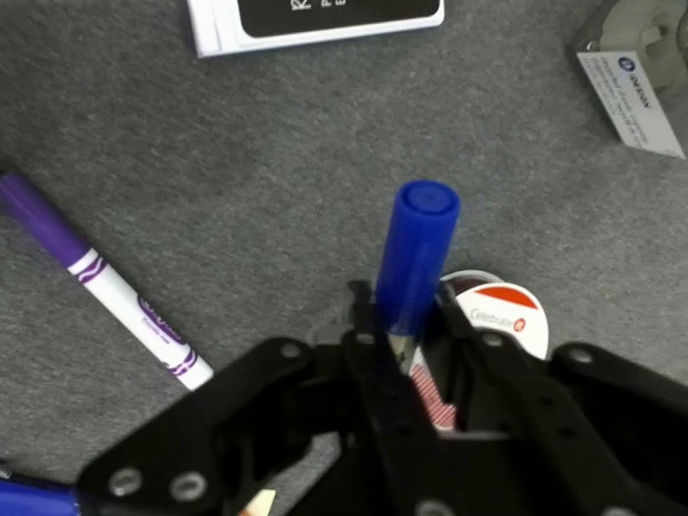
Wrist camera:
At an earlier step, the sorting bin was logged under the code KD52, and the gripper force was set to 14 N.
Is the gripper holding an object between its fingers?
Yes, it is.
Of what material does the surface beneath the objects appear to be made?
It appears to be made of a felt-like or carpet-like fabric.
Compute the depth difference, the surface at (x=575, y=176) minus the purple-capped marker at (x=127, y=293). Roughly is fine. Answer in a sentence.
Taking the purple-capped marker at (x=127, y=293) as the reference, the surface at (x=575, y=176) is farther away by 110 mm.
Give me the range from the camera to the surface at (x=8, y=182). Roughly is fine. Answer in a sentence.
From the look of it, the surface at (x=8, y=182) is 210 mm from the camera.
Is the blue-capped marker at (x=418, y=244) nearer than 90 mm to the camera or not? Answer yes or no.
no
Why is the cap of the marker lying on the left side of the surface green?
The cap of that marker is purple, not green.
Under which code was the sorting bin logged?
KD52
